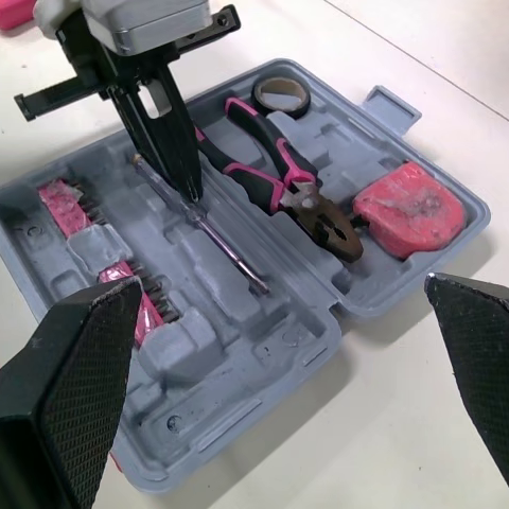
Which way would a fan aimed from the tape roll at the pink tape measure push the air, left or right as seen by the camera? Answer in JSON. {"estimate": "right"}
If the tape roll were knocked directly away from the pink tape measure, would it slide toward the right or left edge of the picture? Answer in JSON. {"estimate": "left"}
